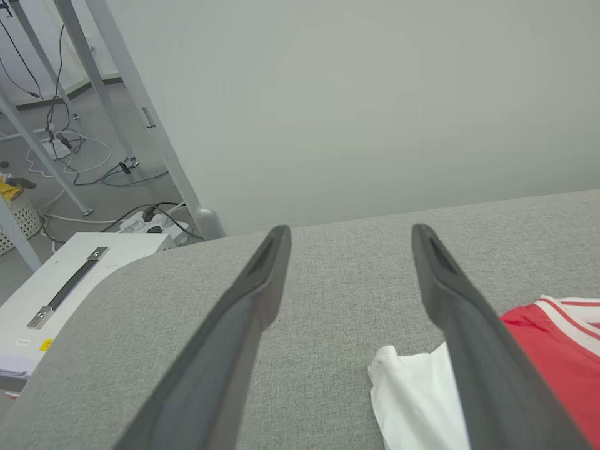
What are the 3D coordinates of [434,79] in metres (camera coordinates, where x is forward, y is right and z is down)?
(0.441, 0.207, -0.227)

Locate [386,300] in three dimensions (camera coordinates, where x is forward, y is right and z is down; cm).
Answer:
(26.6, 7.7, 6.8)

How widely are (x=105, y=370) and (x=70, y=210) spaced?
1.19 metres

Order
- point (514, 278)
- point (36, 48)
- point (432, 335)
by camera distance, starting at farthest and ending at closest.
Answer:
point (36, 48)
point (514, 278)
point (432, 335)

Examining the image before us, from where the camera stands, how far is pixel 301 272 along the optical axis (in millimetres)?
315

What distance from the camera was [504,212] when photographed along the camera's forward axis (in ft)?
1.12

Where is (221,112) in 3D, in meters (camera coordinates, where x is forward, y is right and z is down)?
(0.507, -0.126, -0.184)

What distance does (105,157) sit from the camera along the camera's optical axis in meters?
1.58

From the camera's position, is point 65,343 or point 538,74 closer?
point 65,343

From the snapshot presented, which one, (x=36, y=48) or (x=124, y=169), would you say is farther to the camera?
(x=36, y=48)

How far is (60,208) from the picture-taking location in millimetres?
1261

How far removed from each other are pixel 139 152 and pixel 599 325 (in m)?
1.76

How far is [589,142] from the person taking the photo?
1.593 ft

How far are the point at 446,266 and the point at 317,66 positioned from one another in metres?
0.44

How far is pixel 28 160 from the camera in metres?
1.67

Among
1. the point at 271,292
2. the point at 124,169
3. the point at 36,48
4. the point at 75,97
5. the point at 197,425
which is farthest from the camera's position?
the point at 75,97

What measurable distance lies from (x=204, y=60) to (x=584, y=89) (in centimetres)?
60.4

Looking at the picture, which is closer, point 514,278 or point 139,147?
point 514,278

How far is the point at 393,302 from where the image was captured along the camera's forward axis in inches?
10.37

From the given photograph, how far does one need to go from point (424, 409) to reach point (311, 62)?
443mm

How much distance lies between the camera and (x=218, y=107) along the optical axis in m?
0.50

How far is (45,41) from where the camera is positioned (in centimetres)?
215.4

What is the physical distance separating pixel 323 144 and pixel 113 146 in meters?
1.53
